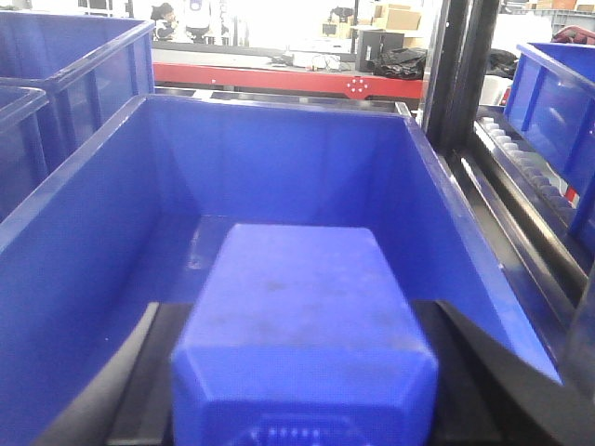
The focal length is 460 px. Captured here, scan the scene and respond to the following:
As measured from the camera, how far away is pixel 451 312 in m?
0.102

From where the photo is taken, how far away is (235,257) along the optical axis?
0.099 m

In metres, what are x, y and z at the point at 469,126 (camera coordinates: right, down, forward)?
(0.326, -0.153, 0.883)

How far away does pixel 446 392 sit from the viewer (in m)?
0.080

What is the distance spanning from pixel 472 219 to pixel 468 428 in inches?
12.98

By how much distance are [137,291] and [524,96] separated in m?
0.815

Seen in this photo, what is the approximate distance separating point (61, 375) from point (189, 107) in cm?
32.7

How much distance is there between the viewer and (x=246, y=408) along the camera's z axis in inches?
2.51

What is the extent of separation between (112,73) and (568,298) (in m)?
0.761

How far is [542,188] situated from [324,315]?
0.796 metres

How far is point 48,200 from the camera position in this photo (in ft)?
1.180

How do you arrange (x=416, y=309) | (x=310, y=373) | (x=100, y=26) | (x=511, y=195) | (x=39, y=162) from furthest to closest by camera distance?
(x=100, y=26)
(x=511, y=195)
(x=39, y=162)
(x=416, y=309)
(x=310, y=373)

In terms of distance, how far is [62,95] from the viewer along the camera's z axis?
0.615 m

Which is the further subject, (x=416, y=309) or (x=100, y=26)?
(x=100, y=26)

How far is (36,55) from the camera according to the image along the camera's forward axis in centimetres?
98.6

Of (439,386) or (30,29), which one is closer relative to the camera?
(439,386)

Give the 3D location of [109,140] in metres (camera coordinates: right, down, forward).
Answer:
(-0.188, -0.066, 0.462)

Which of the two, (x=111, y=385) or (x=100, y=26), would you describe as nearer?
(x=111, y=385)

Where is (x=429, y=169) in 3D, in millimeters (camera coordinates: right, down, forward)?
(130, -37, 457)

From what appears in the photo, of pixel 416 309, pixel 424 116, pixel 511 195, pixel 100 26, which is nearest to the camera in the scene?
pixel 416 309

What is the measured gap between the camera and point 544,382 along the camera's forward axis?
77 millimetres

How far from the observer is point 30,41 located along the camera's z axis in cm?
97.4

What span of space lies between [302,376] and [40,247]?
340 mm
